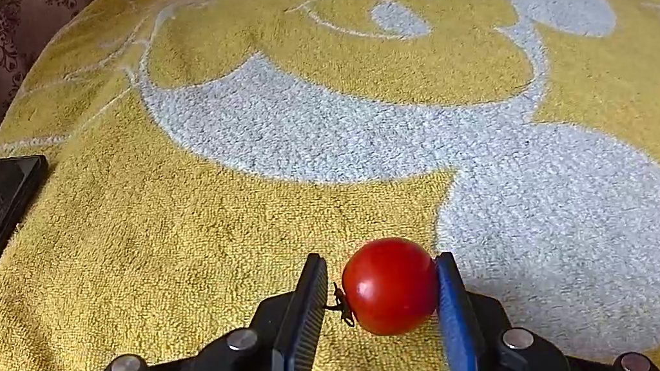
**camera-relative depth of the tomato located at x=388, y=279 versus the yellow towel located at x=553, y=131: closer or farther? Return JSON.**
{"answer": "closer"}

**The camera is staying still. Which way should the yellow towel located at x=553, y=131 move so it's centred from side to side in the photo? Return JSON.**
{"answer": "left"}

**Seen in the photo, is the yellow towel located at x=553, y=131 positioned left or right of the tomato located at x=388, y=279? Return JSON.**
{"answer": "right"}

**Is the tomato located at x=388, y=279 narrow enough to fit between the fingers when they open to 2.2 inches? Return JSON.**
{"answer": true}

**Take the tomato located at x=388, y=279 as the reference point: in the frame, is the yellow towel located at x=553, y=131 up or down from it? Return JSON.**
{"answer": "up"}

